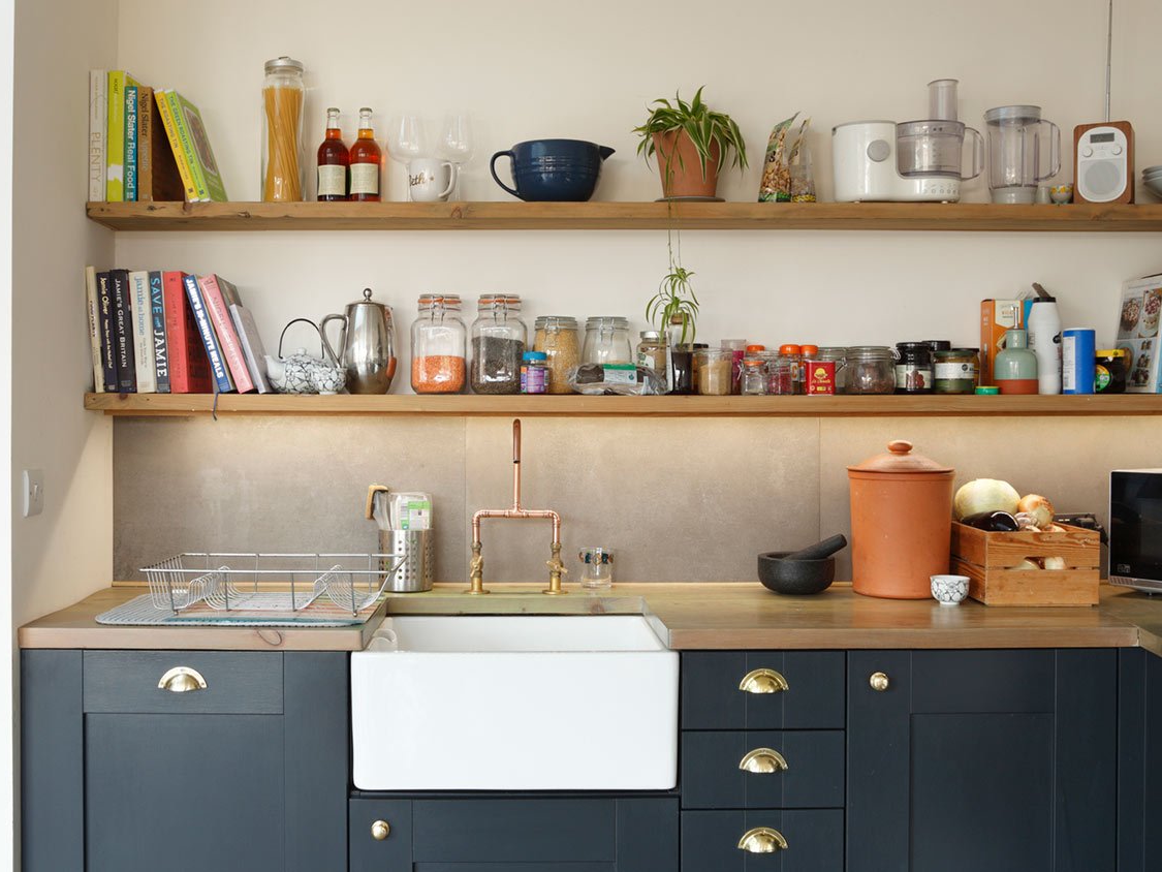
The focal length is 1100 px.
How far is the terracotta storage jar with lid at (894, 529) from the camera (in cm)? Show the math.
Opposite edges: (900, 439), (900, 600)
Real size ≈ 38.0 cm
Size in pixels = 600 - 439 = 161 px
Depth = focal length * real size / size in pixels = 1100 * 38.0 / 161 = 259.6 cm
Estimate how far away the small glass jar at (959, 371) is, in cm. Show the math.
Opposite edges: (933, 371), (979, 371)
Real size ≈ 11.4 cm
Size in pixels = 979 - 933 = 46 px
Depth = focal length * real size / size in pixels = 1100 * 11.4 / 46 = 272.6 cm
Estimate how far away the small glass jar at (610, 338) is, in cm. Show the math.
Opposite edges: (582, 343), (632, 344)
Real size ≈ 12.6 cm
Size in pixels = sqrt((632 - 582)^2 + (344 - 343)^2) = 50 px
Depth = focal length * real size / size in pixels = 1100 * 12.6 / 50 = 277.2 cm
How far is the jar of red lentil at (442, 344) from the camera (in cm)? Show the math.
Opposite edges: (440, 294), (438, 394)
Real size ≈ 24.8 cm
Size in pixels = sqrt((440 - 438)^2 + (394 - 294)^2) = 100 px
Depth = focal length * real size / size in pixels = 1100 * 24.8 / 100 = 272.8 cm
